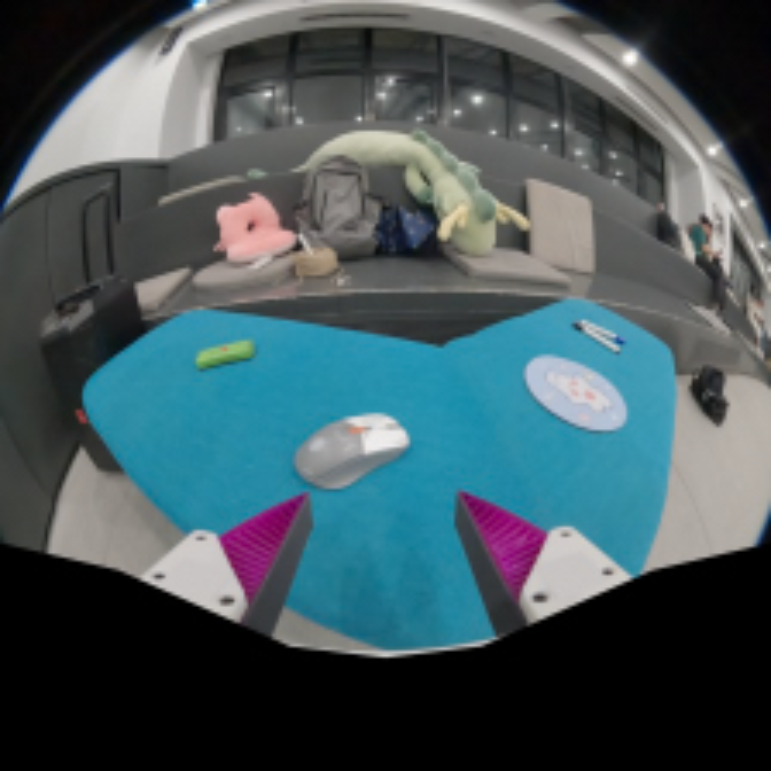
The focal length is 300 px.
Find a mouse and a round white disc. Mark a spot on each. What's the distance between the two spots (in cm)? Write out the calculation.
Mouse: pixel (352, 449), depth ~ 29.6 cm
Round white disc: pixel (576, 390), depth ~ 42.8 cm
Difference in the image plane ~ 35.3 cm
Depth difference = 42.8 - 29.6 = 13.2 cm
Straight-line distance = sqrt(difference in the image plane**2 + depth difference**2) = sqrt(35.3**2 + 13.2**2) = 37.7 cm
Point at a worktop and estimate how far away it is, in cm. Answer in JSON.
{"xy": [197, 483], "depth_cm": 28.2}
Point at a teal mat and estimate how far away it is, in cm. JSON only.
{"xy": [414, 380], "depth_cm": 45.5}
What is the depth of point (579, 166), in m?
1.435
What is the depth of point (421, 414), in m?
0.390
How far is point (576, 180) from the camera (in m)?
1.501
